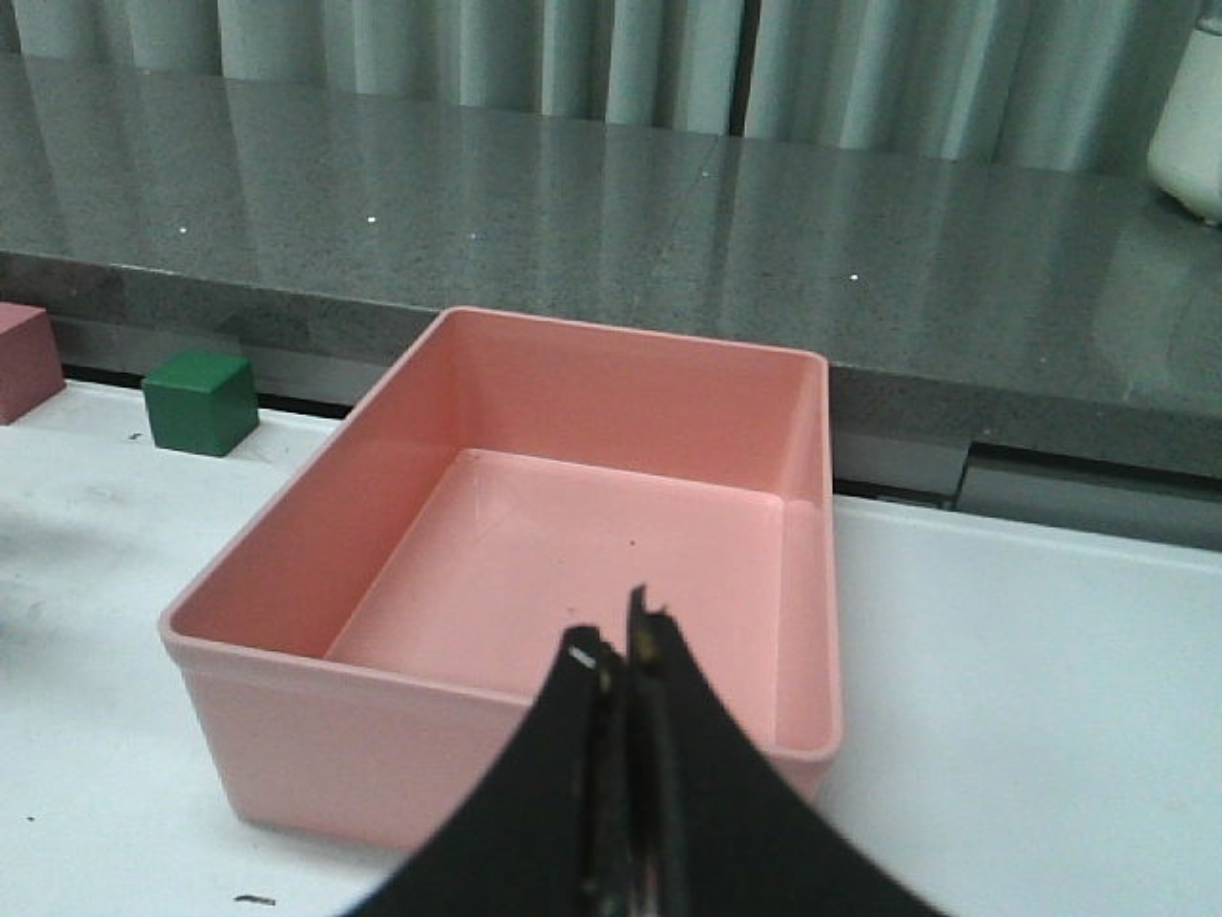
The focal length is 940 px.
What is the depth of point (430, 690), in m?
0.31
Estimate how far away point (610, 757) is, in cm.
9.1
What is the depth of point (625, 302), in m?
0.64
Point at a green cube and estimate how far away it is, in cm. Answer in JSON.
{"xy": [201, 402], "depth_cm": 59.1}
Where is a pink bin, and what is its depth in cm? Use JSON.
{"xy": [537, 467], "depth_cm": 61.3}
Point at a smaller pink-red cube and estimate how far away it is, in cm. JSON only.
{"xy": [31, 373], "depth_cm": 64.3}
